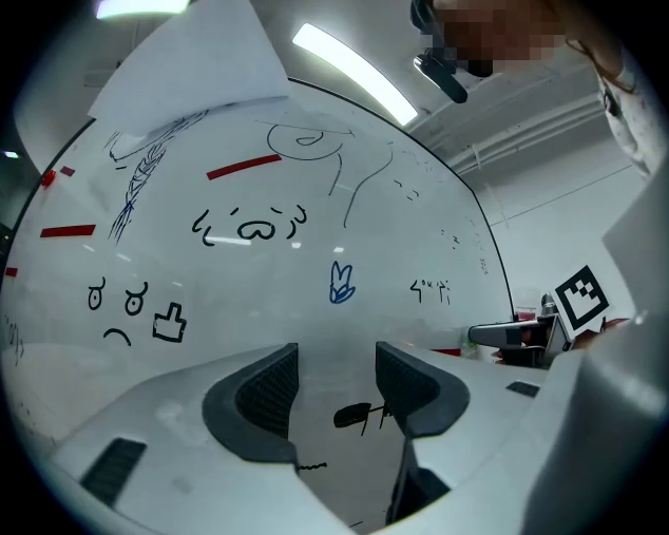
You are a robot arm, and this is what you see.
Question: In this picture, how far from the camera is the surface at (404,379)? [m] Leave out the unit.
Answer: 0.077

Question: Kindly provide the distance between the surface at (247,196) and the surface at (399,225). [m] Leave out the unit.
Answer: 0.179

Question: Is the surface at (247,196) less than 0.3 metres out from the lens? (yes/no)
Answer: yes

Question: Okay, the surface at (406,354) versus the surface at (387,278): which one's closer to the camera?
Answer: surface at (406,354)

